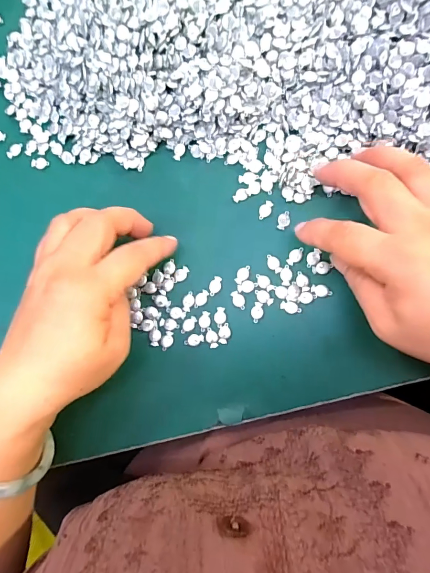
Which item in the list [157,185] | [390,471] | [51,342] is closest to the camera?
[390,471]

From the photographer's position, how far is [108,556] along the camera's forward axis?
16.5 cm

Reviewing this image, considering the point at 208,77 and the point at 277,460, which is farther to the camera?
the point at 208,77

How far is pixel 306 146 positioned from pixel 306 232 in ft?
0.24

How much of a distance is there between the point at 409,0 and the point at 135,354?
292mm

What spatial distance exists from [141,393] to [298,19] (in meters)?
0.28

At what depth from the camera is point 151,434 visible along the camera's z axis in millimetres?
268

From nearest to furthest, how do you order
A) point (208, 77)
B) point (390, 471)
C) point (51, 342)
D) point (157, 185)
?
point (390, 471) → point (51, 342) → point (208, 77) → point (157, 185)

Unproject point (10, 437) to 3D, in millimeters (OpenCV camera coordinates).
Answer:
(-109, 80, 200)

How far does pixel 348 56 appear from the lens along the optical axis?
9.76 inches

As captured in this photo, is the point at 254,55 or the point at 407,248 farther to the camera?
the point at 254,55

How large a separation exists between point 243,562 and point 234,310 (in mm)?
148

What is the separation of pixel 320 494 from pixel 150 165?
0.24 m

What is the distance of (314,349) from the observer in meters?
0.26

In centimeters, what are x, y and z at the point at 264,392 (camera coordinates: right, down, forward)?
(3.4, 7.3, 26.0)

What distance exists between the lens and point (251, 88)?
255mm

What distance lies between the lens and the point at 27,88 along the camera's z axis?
0.967 feet

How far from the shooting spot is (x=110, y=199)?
0.938ft

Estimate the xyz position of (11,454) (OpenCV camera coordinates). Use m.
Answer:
(-0.112, 0.092, 0.206)

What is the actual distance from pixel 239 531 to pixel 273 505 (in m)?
0.02

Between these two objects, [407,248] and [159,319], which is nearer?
[407,248]

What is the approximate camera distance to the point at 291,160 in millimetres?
265

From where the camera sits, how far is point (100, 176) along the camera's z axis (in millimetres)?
286
